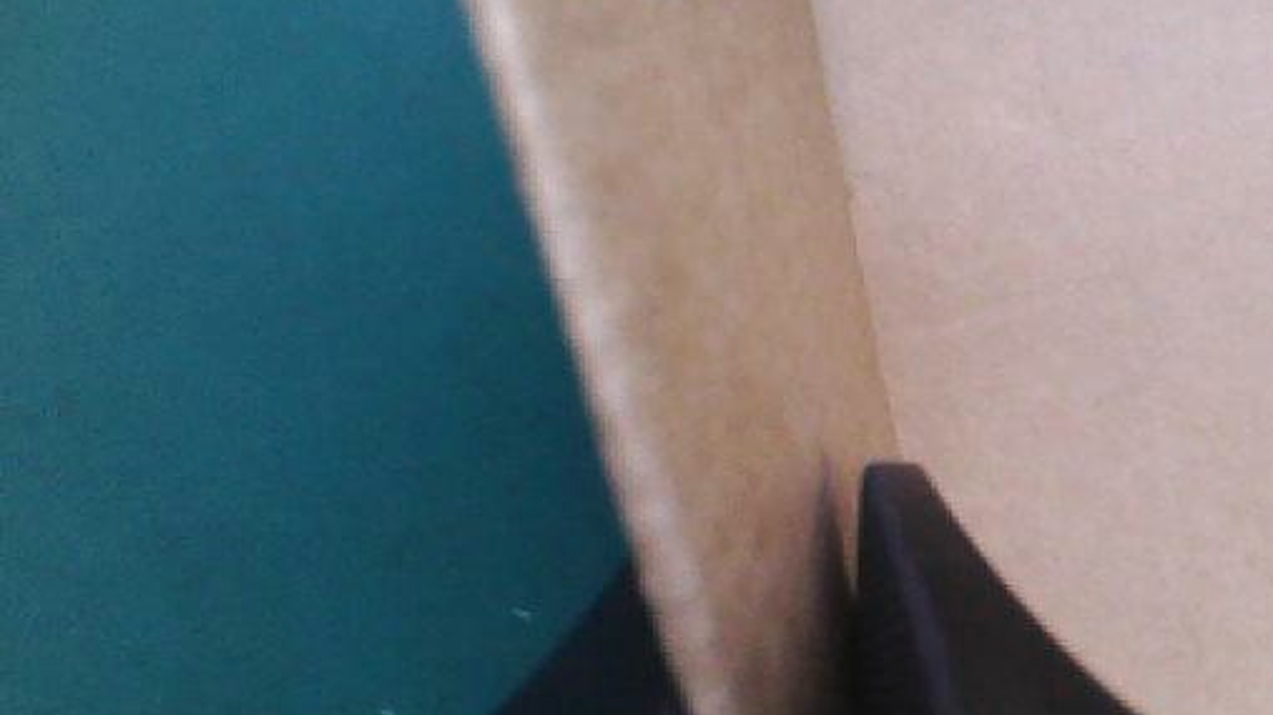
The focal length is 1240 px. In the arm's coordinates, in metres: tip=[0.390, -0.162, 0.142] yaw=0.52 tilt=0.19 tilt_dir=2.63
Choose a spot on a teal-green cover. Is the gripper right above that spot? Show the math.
Teal-green cover: at (305, 497)
Spot straight below the gripper: (845, 352)
Offset right in the picture ≈ -0.089 m
Offset up in the picture ≈ -0.025 m
Picture right, in the arm's axes = (cos(yaw), sin(yaw)) = (cos(0.52), sin(0.52)) = (0.868, 0.497)
Picture up, in the arm's axes = (-sin(yaw), cos(yaw)) = (-0.497, 0.868)
Move = offset right · picture right + offset up · picture up = -0.089 · (0.868, 0.497) + (-0.025) · (-0.497, 0.868) = (-0.065, -0.066) m
New position = tip + move = (0.390, -0.162) + (-0.065, -0.066) = (0.325, -0.228) m
Length of the move = √((-0.065)² + (-0.066)²) = 0.093 m
Lined up (within 0.02 m)? 0.093 ≥ 0.02, so no
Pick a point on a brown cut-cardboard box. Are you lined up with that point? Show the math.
Brown cut-cardboard box: at (1063, 101)
Spot straight below the gripper: (845, 352)
Offset right in the picture ≈ 0.031 m
Offset up in the picture ≈ 0.038 m
Picture right, in the arm's axes = (cos(yaw), sin(yaw)) = (cos(0.52), sin(0.52)) = (0.868, 0.497)
Picture up, in the arm's axes = (-sin(yaw), cos(yaw)) = (-0.497, 0.868)
Move = offset right · picture right + offset up · picture up = 0.031 · (0.868, 0.497) + 0.038 · (-0.497, 0.868) = (0.008, 0.048) m
New position = tip + move = (0.390, -0.162) + (0.008, 0.048) = (0.398, -0.114) m
Length of the move = √(0.008² + 0.048²) = 0.049 m
Lined up (within 0.02 m)? 0.049 ≥ 0.02, so no
